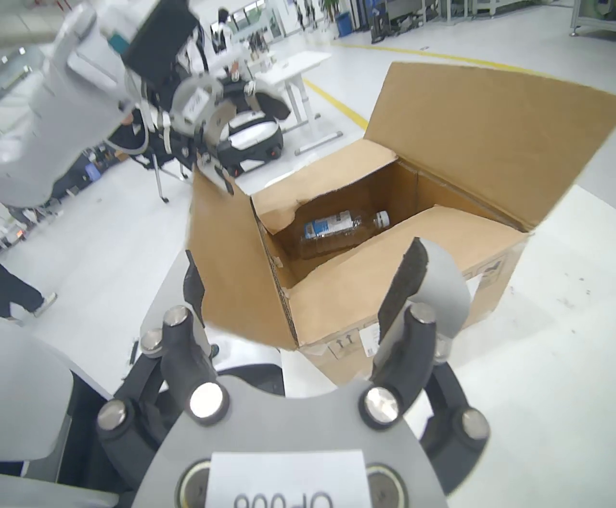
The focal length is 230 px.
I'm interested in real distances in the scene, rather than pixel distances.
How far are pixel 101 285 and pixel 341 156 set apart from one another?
2.303 meters

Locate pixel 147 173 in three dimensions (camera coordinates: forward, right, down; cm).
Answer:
(343.2, -228.7, -107.2)

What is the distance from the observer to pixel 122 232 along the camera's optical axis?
237.7cm

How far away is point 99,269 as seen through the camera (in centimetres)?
202.9

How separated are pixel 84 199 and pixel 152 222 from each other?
2.607 metres

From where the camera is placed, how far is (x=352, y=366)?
24.8 cm

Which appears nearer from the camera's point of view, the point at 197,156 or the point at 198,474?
the point at 198,474

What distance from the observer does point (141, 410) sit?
64mm

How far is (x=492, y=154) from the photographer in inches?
8.22

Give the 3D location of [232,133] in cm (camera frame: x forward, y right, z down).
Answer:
(219.6, -63.6, -106.3)

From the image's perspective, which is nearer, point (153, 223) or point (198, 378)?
point (198, 378)

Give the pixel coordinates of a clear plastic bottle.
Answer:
(336, 229)

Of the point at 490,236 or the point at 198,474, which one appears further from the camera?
the point at 490,236

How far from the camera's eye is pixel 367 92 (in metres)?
2.661

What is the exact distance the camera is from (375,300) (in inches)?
8.14

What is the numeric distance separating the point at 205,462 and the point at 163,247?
85.69 inches

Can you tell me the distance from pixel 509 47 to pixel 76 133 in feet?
12.429

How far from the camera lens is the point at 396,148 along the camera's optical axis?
0.332 meters
